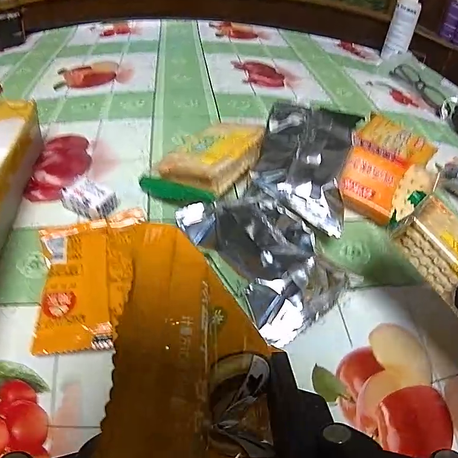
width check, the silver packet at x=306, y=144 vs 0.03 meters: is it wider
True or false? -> true
